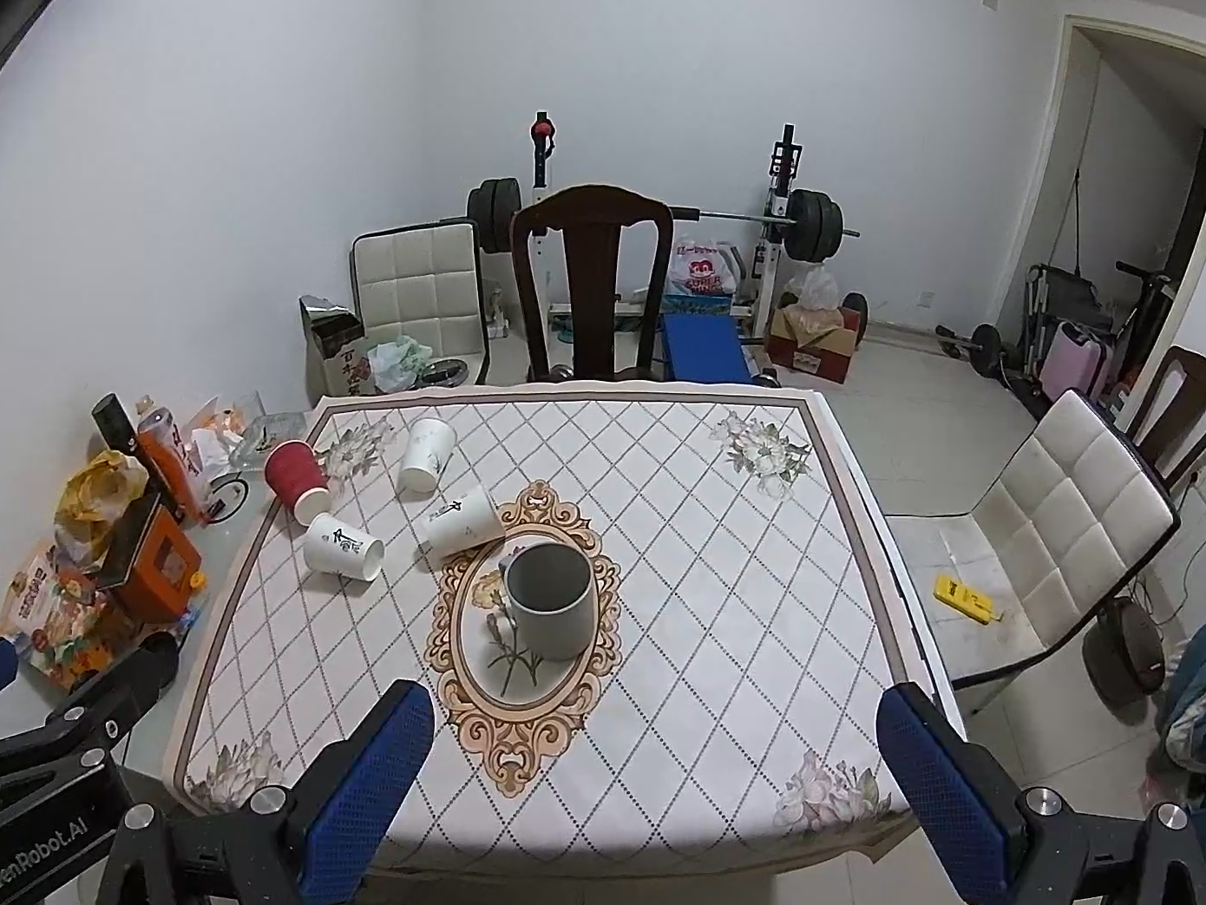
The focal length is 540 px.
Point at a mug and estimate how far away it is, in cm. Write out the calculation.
Position in the image: (549, 579)
Endpoints: (545, 542), (554, 659)
Span in pixels = √((554 − 545)² + (659 − 542)²) = 117 px
True span ≈ 11.6 cm
Depth = focal length × true span ÷ span in pixels = 540 × 11.6 ÷ 117 = 53.5 cm
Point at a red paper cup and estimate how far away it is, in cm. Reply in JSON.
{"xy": [293, 473], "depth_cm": 59.5}
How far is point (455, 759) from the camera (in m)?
0.45
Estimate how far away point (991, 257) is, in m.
2.20
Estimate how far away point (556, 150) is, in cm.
177.7
